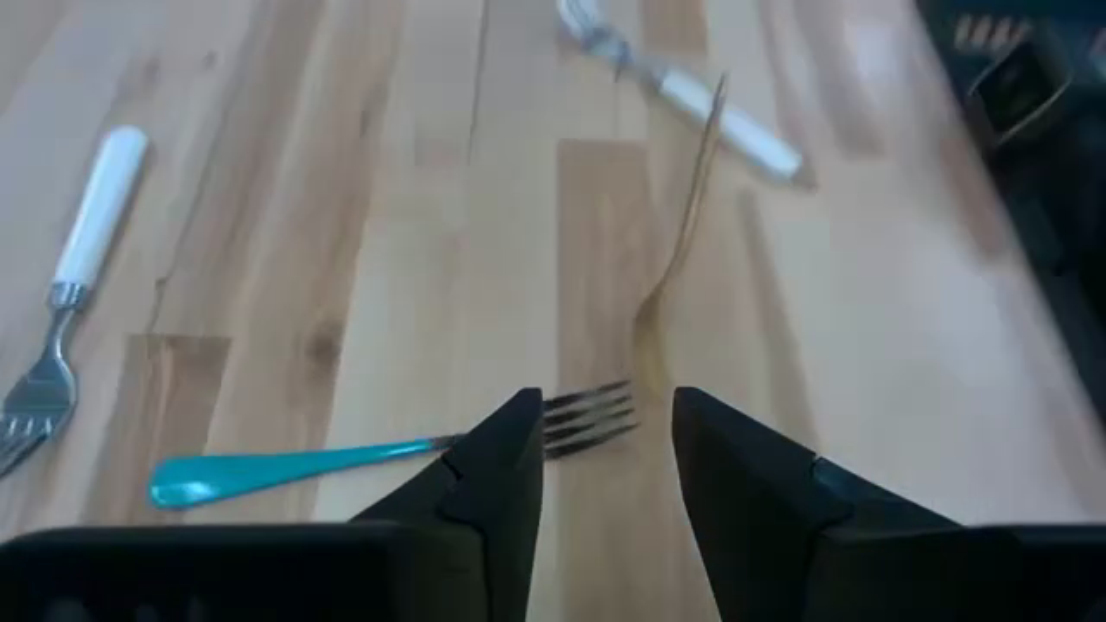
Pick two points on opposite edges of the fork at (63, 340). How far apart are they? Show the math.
Actual size ≈ 15.2 cm
Edges: (16, 465), (141, 133)
Size in the image = sqrt((141 - 16)^2 + (465 - 133)^2) = 355 px
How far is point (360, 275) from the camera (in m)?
0.242
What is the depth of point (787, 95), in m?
0.314
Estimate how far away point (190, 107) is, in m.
0.274
